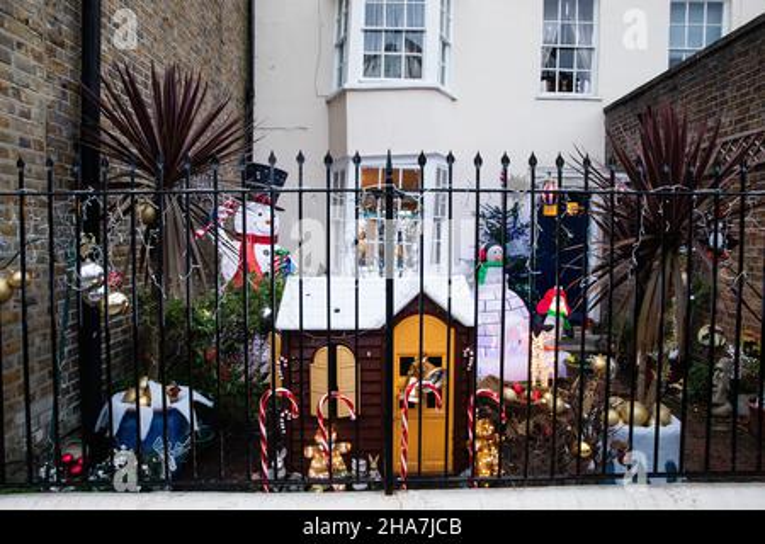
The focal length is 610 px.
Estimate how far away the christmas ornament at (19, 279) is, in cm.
308.4
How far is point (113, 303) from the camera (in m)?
3.49
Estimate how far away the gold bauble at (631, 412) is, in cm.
365.0
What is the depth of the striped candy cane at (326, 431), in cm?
368.3
